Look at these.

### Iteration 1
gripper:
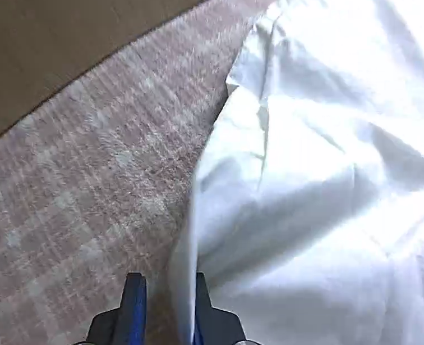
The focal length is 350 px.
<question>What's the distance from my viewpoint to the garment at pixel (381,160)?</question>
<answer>0.185 m</answer>
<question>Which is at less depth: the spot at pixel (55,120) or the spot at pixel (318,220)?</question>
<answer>the spot at pixel (318,220)</answer>
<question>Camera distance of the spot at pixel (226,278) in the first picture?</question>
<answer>0.161 m</answer>
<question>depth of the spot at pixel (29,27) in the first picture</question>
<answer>0.188 m</answer>

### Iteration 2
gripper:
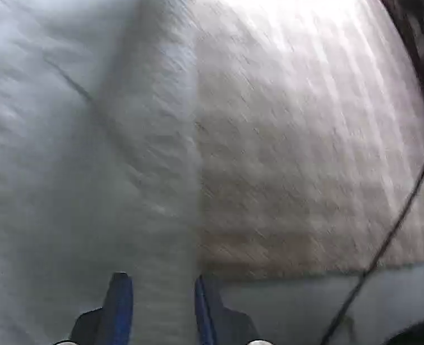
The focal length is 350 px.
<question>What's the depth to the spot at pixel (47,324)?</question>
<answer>0.146 m</answer>
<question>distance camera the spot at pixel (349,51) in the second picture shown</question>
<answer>0.316 m</answer>
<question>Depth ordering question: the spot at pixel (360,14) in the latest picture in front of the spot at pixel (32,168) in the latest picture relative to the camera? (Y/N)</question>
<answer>N</answer>
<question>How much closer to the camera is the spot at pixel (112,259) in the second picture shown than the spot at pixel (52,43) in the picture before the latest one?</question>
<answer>0.035 m</answer>
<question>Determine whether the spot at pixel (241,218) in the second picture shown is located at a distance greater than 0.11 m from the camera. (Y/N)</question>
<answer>Y</answer>
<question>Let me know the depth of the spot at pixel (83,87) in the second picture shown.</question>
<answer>0.203 m</answer>
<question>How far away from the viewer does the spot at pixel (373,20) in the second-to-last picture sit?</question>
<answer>0.231 m</answer>
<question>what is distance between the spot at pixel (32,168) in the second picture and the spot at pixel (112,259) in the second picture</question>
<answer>0.066 m</answer>
